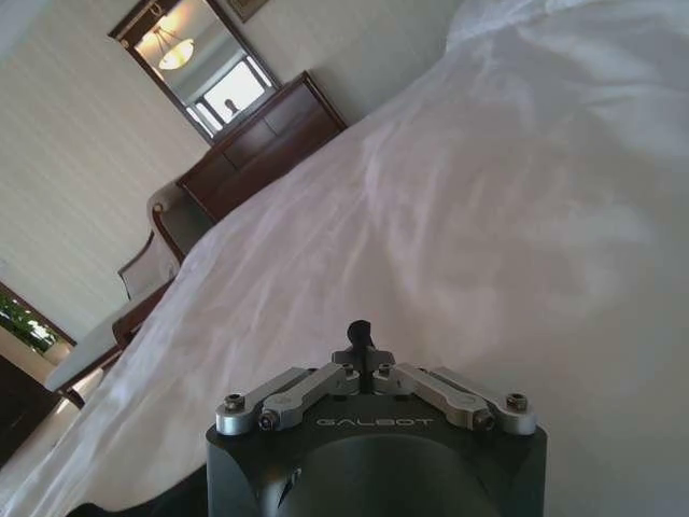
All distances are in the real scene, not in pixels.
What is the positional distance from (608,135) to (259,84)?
121.09 inches

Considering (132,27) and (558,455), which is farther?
(132,27)

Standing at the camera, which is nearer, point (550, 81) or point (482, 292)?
point (482, 292)

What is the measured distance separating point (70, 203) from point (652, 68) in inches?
156.51

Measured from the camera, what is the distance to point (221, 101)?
3.09 metres

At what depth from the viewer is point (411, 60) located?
3.00 metres

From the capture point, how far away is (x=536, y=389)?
0.672ft

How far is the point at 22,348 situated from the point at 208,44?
3.84 metres

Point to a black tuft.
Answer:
[357,333]

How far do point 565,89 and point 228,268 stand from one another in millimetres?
602

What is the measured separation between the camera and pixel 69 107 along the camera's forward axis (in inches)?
123.28

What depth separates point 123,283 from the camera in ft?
12.30

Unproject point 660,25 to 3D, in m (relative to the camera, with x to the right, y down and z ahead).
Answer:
(0.292, -0.216, 0.383)

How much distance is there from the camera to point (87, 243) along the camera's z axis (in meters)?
3.59

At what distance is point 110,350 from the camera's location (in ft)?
10.38

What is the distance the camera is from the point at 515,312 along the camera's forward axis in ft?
0.82

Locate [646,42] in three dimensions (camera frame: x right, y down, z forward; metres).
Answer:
(0.278, -0.199, 0.380)

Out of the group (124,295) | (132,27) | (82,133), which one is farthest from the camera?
(124,295)
